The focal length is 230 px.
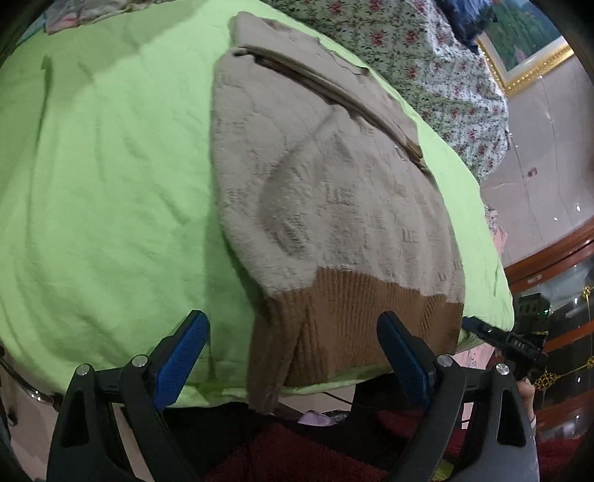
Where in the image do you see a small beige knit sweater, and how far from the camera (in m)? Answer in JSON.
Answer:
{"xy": [327, 178], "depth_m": 0.185}

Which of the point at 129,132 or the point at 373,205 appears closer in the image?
the point at 129,132

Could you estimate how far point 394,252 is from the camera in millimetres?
221

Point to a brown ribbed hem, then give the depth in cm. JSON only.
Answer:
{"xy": [357, 320], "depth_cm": 16.3}

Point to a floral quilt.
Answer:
(428, 62)

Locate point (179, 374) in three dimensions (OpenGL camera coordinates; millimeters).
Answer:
(-47, -53, -72)

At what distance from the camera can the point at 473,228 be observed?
0.545m

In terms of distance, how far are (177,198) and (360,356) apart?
0.567 ft

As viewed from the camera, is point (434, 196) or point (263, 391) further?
point (434, 196)

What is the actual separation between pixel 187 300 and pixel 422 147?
643 millimetres

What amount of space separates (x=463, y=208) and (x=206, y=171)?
0.678m

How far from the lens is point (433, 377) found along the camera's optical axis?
6.0 cm

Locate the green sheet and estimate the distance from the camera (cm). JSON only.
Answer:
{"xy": [103, 185], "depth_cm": 10.6}

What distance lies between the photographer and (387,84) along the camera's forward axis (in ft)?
1.729

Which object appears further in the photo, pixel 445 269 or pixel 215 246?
pixel 445 269

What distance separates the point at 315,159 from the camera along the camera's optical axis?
0.178 m

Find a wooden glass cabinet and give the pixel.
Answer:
[559, 297]

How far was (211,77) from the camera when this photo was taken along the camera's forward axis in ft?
0.636

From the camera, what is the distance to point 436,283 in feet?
0.862

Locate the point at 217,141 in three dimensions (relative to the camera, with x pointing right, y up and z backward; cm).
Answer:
(-6.1, 7.7, -15.9)

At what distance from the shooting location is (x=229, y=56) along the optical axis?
0.708ft

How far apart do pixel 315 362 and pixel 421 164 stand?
45.8 centimetres
